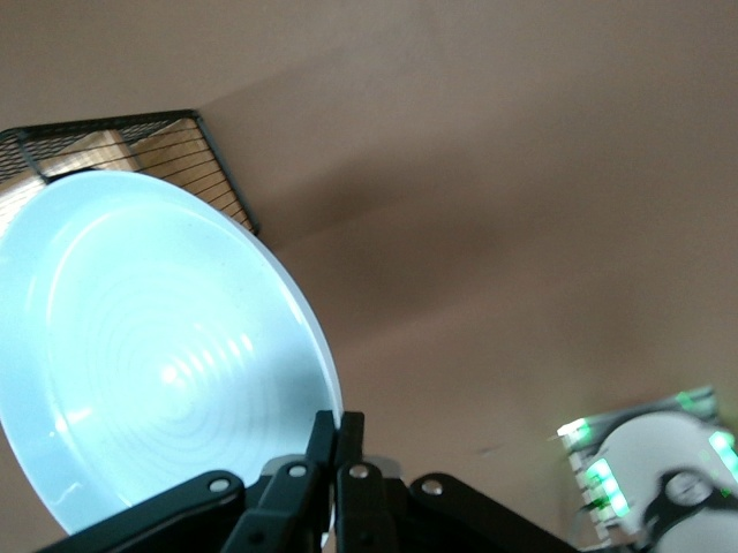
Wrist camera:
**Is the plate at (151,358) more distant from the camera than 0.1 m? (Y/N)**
Y

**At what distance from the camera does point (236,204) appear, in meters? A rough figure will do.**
roughly 0.53 m

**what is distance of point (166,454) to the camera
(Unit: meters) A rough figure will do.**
roughly 0.20 m

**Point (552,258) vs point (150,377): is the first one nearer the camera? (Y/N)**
N

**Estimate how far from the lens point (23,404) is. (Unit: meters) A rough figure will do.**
roughly 0.20 m

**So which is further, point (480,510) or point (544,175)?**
point (544,175)

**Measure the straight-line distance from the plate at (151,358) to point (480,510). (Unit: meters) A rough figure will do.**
roughly 0.15 m

